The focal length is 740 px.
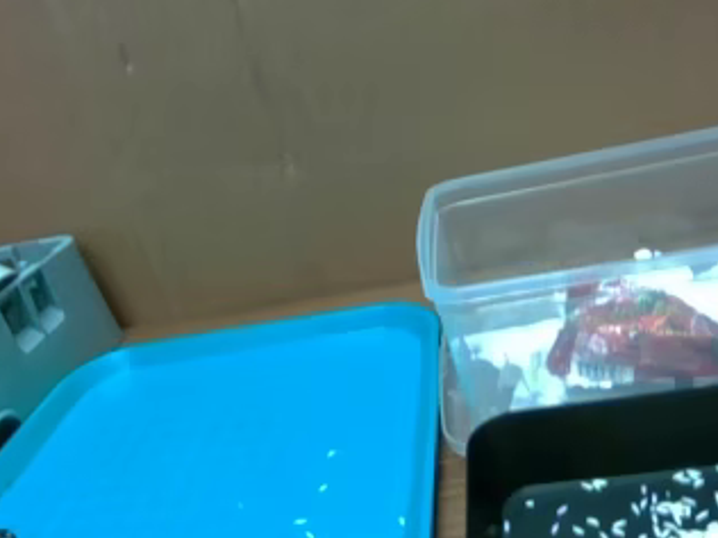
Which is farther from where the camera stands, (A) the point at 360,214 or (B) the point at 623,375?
(A) the point at 360,214

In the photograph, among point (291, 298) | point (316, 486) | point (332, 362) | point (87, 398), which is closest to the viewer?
point (316, 486)

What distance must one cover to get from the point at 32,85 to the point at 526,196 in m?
0.40

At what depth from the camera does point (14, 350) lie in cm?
54.3

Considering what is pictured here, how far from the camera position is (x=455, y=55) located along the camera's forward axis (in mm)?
559

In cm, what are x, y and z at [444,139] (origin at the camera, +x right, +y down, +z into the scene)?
(6.8, -10.2, 58.9)

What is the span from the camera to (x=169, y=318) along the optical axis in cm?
69.0

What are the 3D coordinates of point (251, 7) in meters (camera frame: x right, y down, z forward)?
(-0.080, -0.195, 0.561)

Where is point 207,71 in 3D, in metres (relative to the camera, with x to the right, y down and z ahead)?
(-0.118, -0.154, 0.586)

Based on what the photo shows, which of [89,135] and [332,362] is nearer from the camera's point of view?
[332,362]

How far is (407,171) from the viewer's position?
60.5 centimetres

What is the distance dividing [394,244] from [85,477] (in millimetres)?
305

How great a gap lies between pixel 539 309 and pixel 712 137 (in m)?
0.22

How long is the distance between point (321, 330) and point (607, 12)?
0.31 m

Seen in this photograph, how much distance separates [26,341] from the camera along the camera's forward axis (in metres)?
0.56

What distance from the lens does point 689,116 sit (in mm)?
556

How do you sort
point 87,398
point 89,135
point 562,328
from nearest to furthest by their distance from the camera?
1. point 562,328
2. point 87,398
3. point 89,135

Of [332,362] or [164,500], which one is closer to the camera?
[164,500]

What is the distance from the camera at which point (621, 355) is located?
359mm

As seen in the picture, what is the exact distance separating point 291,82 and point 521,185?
0.20 m

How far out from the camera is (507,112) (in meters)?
0.57

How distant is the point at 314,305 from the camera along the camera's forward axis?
647 millimetres

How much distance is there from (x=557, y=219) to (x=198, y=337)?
29.2cm
